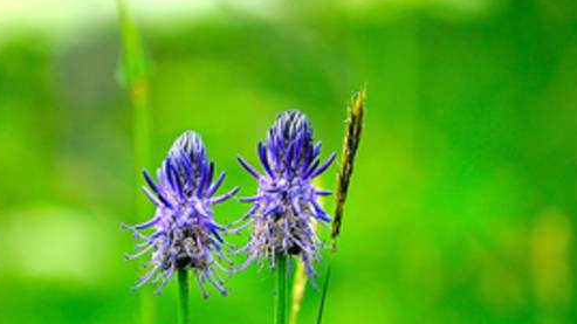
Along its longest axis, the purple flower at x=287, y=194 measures 0.04 metres.
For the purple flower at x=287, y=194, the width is 0.02 metres.
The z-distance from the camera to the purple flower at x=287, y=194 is 0.32 metres.
